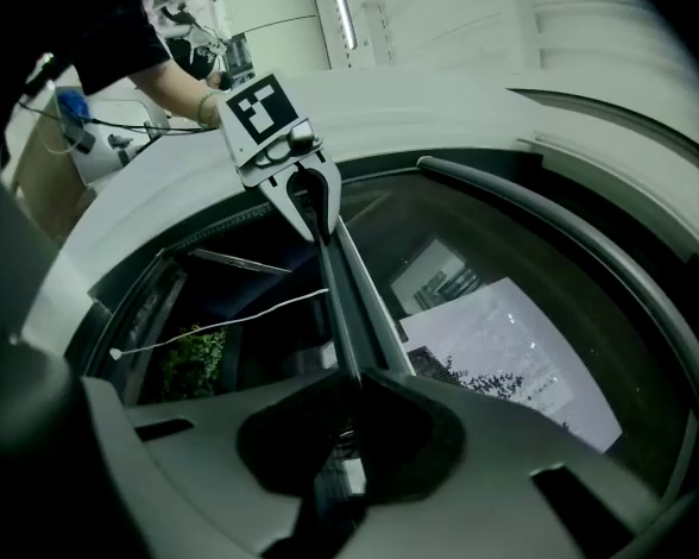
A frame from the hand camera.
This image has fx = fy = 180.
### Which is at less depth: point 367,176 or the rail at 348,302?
The rail at 348,302

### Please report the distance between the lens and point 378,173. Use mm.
419 millimeters

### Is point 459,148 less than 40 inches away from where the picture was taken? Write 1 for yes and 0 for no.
1

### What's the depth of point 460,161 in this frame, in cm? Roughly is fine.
46 centimeters

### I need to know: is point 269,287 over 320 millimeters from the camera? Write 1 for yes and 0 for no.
1

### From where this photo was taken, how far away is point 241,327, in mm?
618 millimeters

